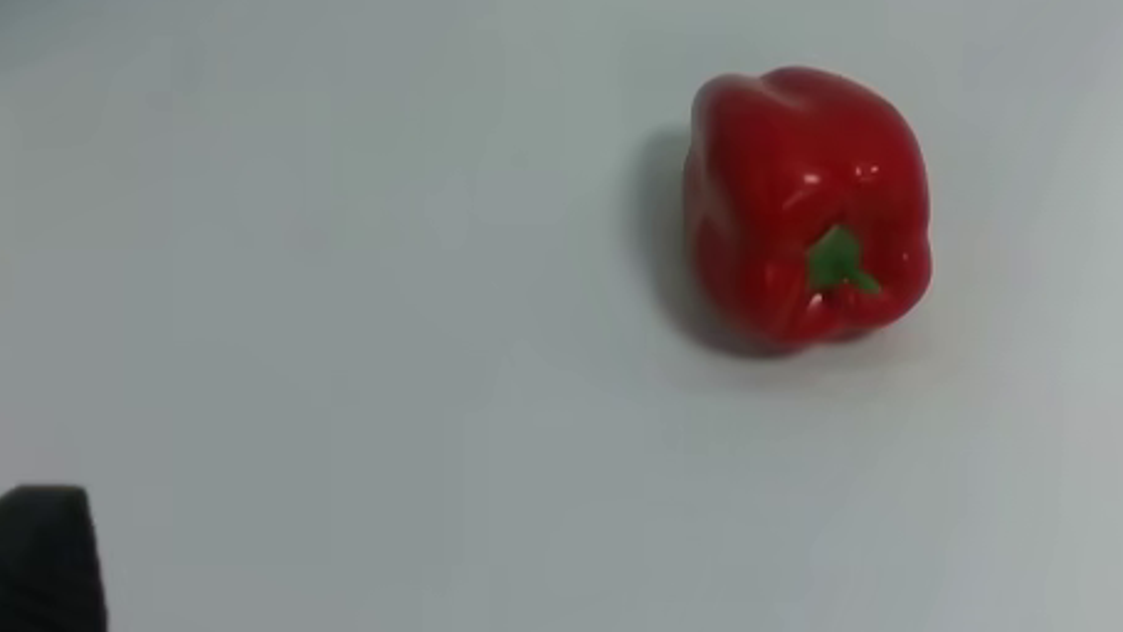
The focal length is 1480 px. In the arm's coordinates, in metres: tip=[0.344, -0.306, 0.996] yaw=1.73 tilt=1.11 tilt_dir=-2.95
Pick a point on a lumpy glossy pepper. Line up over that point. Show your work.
Lumpy glossy pepper: at (813, 213)
Where the gripper would land: below the picture
Gap right in the picture ≈ 0.034 m
Gap up in the picture ≈ 0.224 m
Picture right, in the arm's axes = (cos(yaw), sin(yaw)) = (cos(1.73), sin(1.73)) = (-0.159, 0.987)
Picture up, in the arm's axes = (-sin(yaw), cos(yaw)) = (-0.987, -0.159)
Move = gap right × picture right + gap up × picture up = 0.034 × (-0.159, 0.987) + 0.224 × (-0.987, -0.159) = (-0.226, -0.002) m
Goal = tip + move = (0.344, -0.306) + (-0.226, -0.002) = (0.118, -0.308) m
Distance to move = √((-0.226)² + (-0.002)²) = 0.226 m
Lined up to begin with (within 0.02 m)? 0.226 ≥ 0.02, so no
